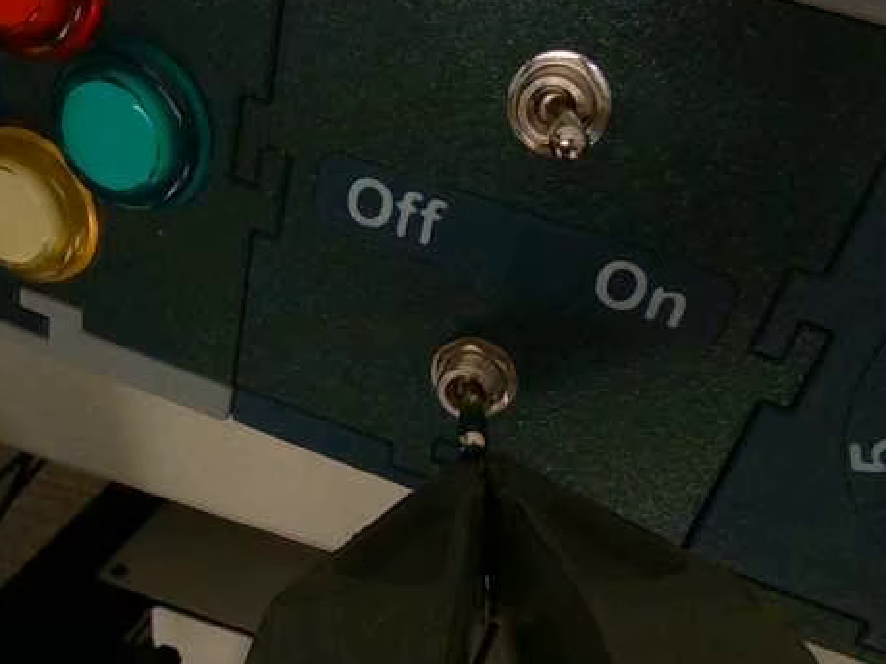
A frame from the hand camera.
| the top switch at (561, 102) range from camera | 13 cm |
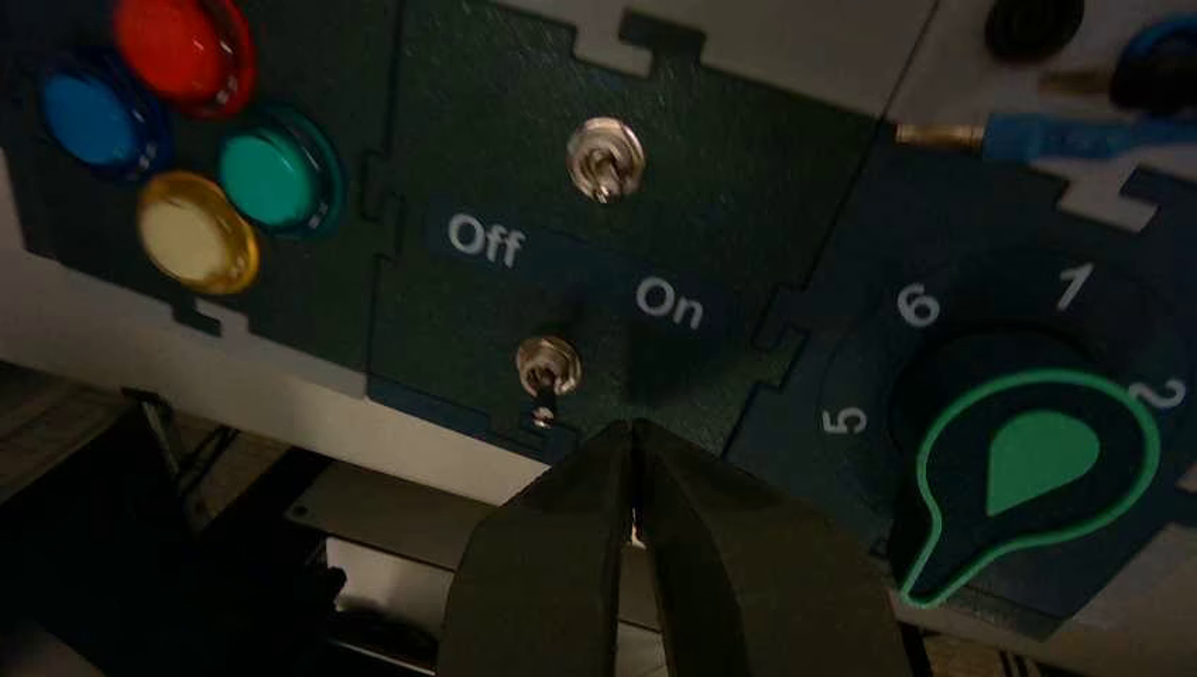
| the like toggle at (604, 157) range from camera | 12 cm |
